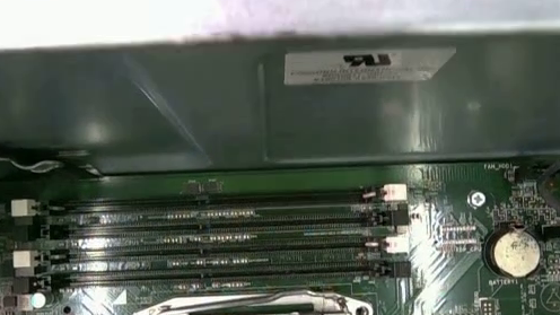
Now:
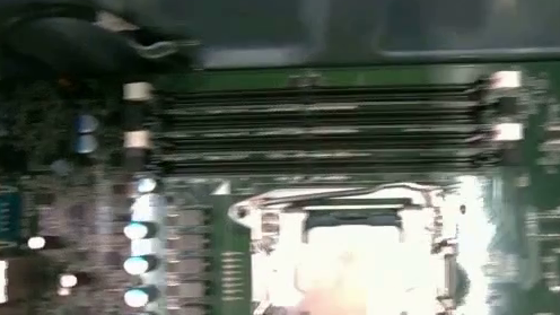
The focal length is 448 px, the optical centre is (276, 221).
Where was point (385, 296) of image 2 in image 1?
out of view
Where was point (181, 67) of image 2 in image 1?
[73, 174]
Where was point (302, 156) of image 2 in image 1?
[199, 264]
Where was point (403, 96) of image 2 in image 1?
[299, 202]
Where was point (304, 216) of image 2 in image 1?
out of view
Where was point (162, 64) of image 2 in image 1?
[51, 174]
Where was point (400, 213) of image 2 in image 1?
out of view
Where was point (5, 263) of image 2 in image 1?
out of view
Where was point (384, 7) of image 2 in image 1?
[260, 140]
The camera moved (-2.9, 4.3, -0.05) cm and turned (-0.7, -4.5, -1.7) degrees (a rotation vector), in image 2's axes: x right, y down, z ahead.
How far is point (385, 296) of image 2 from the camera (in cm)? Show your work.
In image 1: out of view, so can't triangulate
Depth: about 18.3 cm
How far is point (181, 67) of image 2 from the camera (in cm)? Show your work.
In image 1: (73, 174)
Lens distortion: small
With the camera's turn undone = (73, 174) rotated by (0.7, 4.5, 1.7) degrees = (115, 165)
Shift in y = 165 - 67 = 98 px
Pixels from centre = 165 - 221 = -56 px
Depth = (focal length * move down - pixels from centre * move ahead) / shift = (448 * 4.3 - (-56) * (-0.05)) / 98 = (1926.4 - 2.8) / 98 = 1923.6 / 98 = 19.6 cm
